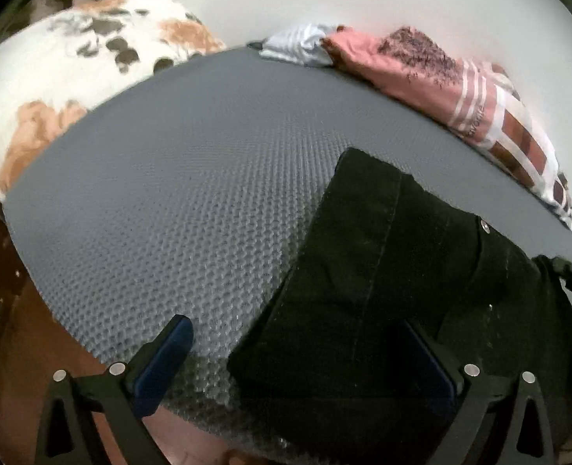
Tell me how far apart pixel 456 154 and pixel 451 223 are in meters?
0.260

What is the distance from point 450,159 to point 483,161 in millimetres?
133

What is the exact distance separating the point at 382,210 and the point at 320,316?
65mm

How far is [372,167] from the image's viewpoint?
0.136 m

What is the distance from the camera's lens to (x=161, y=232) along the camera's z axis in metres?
0.138

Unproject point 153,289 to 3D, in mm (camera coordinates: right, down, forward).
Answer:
(-74, 31, 116)

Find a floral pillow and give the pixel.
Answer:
[78,80]

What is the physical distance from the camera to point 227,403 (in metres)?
0.089

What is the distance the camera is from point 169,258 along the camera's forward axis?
129 mm

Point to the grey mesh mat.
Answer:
[175,217]

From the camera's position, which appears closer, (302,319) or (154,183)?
(302,319)

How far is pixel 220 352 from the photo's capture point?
10.4 centimetres

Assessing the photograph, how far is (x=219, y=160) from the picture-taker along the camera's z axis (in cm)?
18.4

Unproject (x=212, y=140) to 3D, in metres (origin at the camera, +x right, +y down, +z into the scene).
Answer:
(-0.067, -0.084, 0.199)

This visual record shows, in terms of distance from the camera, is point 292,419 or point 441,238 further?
point 441,238

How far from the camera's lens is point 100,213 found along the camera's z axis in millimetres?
137

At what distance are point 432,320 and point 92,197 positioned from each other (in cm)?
24.8

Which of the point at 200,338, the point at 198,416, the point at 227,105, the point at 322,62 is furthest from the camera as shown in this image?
the point at 322,62

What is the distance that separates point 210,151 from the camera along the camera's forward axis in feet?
0.621
